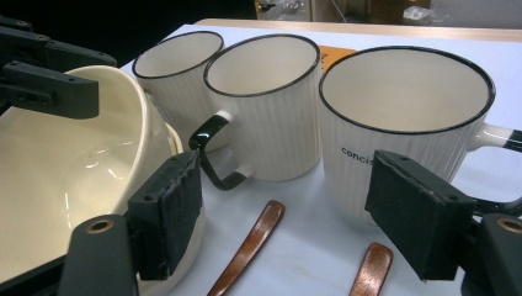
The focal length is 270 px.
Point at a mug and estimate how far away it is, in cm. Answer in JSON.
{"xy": [264, 73], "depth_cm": 24.0}
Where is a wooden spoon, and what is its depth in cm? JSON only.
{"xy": [272, 212], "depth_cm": 20.9}
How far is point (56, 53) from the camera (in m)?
0.166
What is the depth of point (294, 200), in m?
0.221
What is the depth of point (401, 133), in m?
0.124
